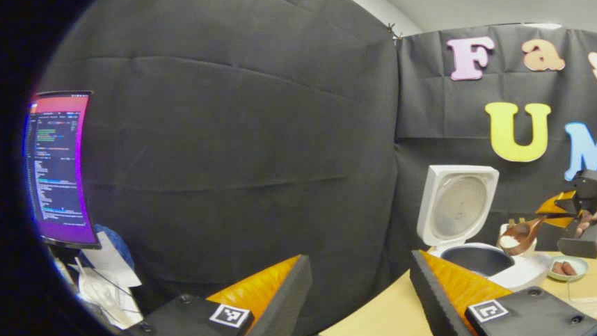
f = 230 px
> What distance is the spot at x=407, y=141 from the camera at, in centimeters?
116.5
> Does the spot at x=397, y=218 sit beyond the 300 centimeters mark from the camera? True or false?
False.
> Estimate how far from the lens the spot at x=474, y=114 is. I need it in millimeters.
854
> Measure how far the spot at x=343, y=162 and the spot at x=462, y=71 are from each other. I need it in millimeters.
944
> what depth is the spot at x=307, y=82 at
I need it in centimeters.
83.6
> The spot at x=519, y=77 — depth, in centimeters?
62.0
